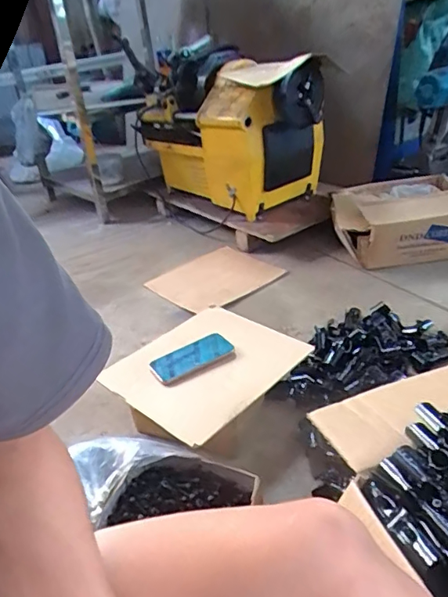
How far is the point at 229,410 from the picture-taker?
2.571 feet

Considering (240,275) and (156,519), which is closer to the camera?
(156,519)

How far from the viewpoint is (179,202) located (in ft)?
6.034

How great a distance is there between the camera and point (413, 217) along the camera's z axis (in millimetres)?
1306

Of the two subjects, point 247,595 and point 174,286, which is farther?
point 174,286

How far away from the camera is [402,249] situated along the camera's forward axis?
1325 millimetres

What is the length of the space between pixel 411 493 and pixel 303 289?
31.59 inches

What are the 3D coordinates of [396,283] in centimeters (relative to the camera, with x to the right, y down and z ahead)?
(43.3, -3.7, 126.0)

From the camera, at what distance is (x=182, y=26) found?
2.145m

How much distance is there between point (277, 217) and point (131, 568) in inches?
55.02

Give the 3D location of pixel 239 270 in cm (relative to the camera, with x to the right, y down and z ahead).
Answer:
(4.6, -8.5, 151.8)

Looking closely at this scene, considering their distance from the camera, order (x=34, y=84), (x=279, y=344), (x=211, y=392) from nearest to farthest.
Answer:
1. (x=211, y=392)
2. (x=279, y=344)
3. (x=34, y=84)

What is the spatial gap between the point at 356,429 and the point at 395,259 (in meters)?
0.772

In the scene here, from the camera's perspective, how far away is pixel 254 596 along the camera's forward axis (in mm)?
383

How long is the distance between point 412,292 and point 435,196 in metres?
0.291

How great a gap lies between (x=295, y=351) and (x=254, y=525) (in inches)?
20.06

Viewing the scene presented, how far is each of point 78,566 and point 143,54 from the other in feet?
8.372

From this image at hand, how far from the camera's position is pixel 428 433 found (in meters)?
0.622

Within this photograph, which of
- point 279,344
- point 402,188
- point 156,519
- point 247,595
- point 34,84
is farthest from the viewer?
point 34,84

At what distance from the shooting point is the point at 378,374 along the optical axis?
0.896 m

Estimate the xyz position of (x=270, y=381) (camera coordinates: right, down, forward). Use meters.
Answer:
(0.077, 0.138, 0.832)

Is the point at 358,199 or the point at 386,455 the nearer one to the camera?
the point at 386,455

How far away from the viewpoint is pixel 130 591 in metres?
0.393
